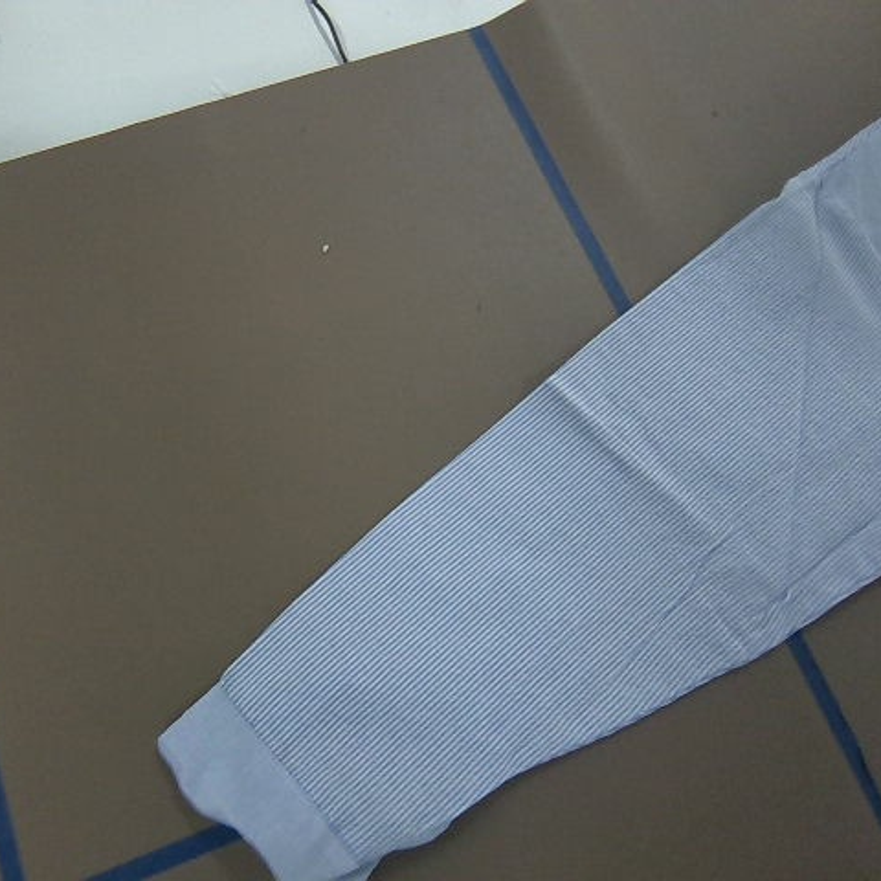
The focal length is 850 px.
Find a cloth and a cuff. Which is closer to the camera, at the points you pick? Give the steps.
Cloth: at (702, 485), depth ~ 46.8 cm
Cuff: at (232, 779), depth ~ 40.6 cm
Comparison: 40.6 < 46.8
Closer to the camera: cuff
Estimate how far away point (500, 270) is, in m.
0.507
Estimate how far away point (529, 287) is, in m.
0.504
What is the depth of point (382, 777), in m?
0.409
